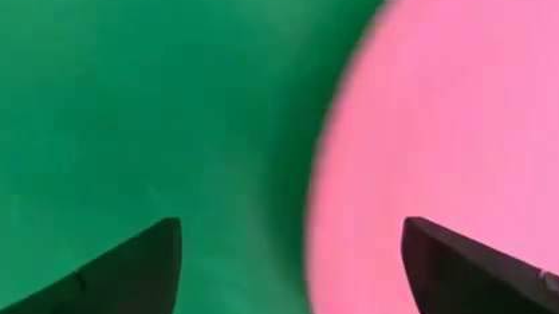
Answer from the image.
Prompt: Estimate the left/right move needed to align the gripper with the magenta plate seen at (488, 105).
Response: 6.4 cm right

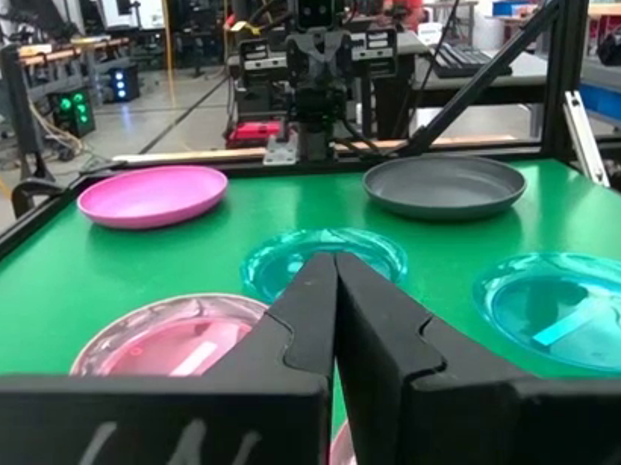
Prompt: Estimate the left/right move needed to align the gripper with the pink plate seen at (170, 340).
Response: 10.6 cm left

